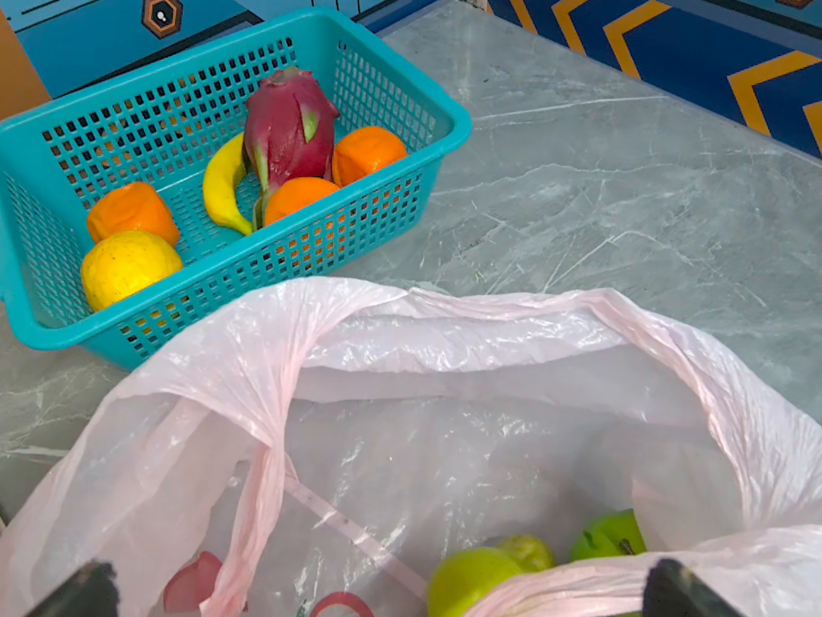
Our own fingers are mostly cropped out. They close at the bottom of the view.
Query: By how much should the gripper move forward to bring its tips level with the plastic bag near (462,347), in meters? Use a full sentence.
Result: The forward distance from the fingertips along the gripper's pointing direction to the plastic bag near (462,347) is 0.134 meters.
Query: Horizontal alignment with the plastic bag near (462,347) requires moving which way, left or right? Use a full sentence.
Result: From the hand's current position, the plastic bag near (462,347) is to the right.
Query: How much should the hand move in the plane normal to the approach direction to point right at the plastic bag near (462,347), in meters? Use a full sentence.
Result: The alignment correction needed for the plastic bag near (462,347) in the gripper frame is 0.037 meters to the right and 0.039 meters down.
